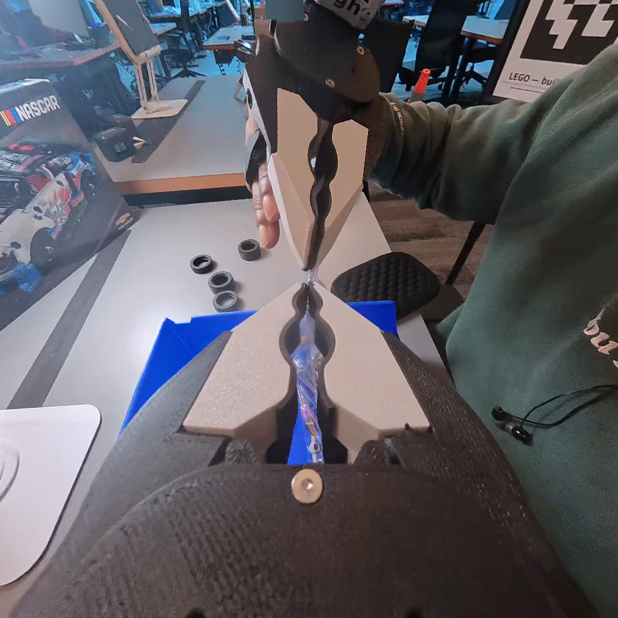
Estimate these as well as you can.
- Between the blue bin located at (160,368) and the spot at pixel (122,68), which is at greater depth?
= spot at pixel (122,68)
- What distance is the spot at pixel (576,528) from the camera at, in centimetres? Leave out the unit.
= 20.9
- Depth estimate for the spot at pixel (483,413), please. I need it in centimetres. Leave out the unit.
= 29.8
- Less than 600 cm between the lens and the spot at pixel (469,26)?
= yes
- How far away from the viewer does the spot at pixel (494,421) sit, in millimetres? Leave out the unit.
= 283
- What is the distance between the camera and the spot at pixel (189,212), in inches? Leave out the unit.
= 25.5
